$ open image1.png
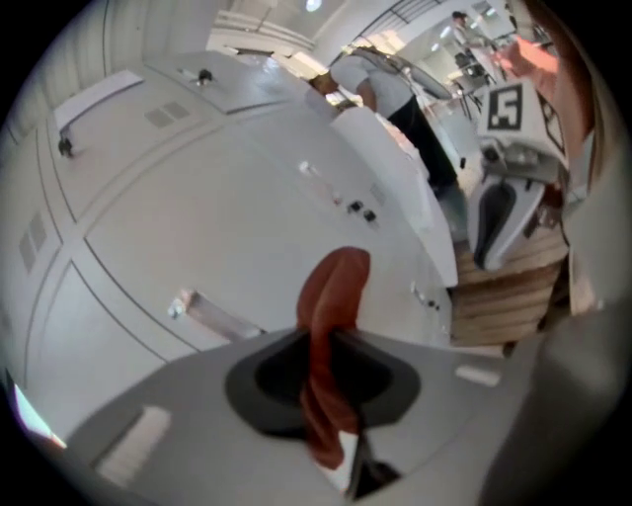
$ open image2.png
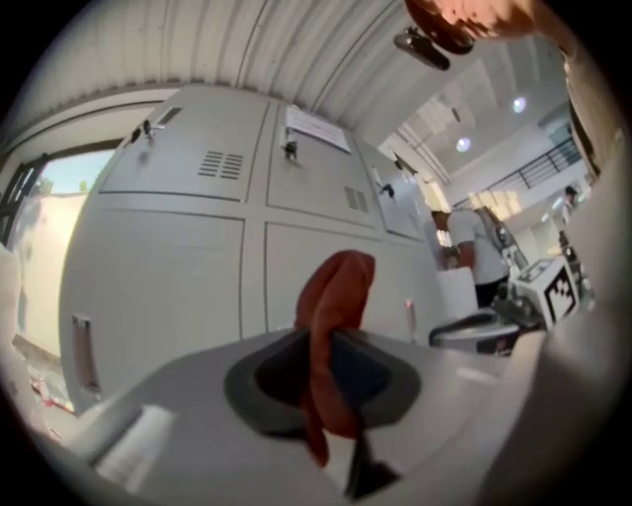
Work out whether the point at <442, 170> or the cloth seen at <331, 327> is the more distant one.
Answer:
The point at <442, 170>
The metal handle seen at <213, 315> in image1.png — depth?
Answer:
About 0.134 m
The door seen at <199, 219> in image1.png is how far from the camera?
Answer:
About 0.147 m
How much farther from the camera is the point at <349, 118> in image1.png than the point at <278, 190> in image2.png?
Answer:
0.146 m
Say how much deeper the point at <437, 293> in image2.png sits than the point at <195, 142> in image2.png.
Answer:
About 0.242 m
